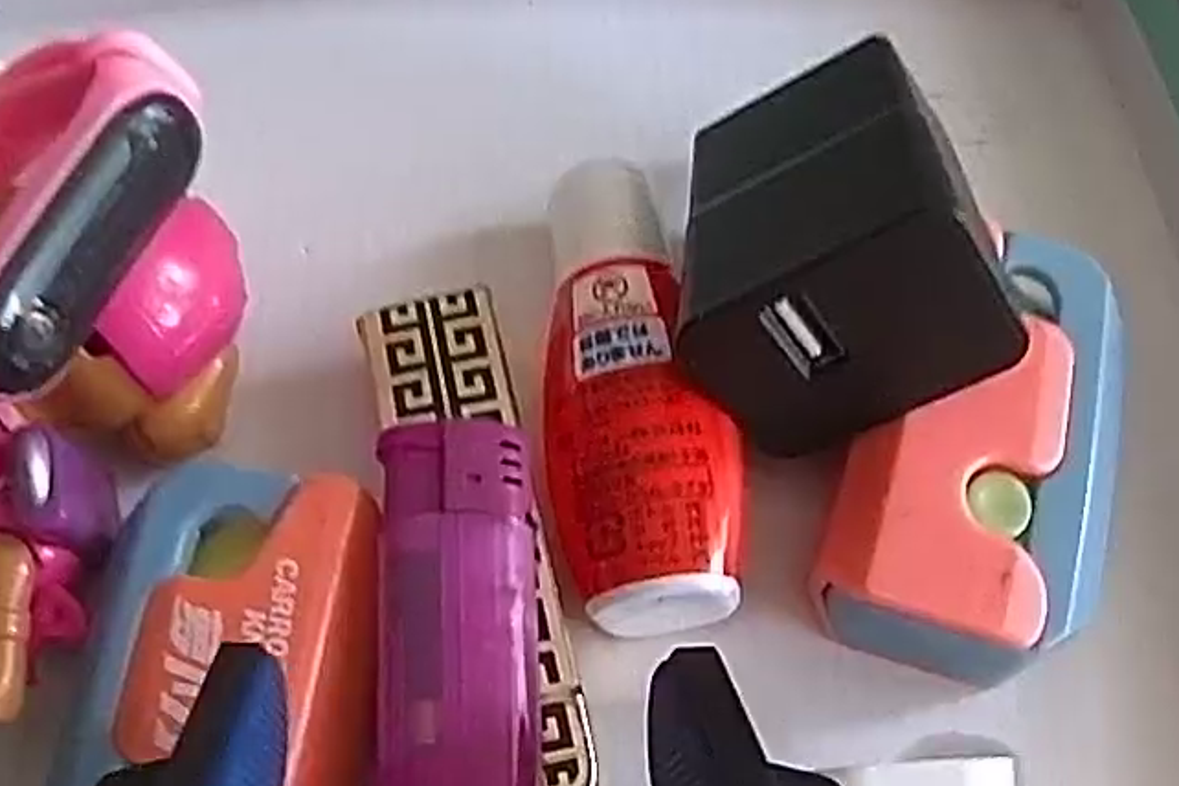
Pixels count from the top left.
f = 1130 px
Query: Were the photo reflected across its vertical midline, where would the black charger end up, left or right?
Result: left
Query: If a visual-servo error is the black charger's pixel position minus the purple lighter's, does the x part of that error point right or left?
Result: right
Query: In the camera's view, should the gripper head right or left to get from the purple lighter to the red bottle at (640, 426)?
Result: right
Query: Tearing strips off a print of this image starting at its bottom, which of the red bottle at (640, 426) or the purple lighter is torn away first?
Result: the purple lighter
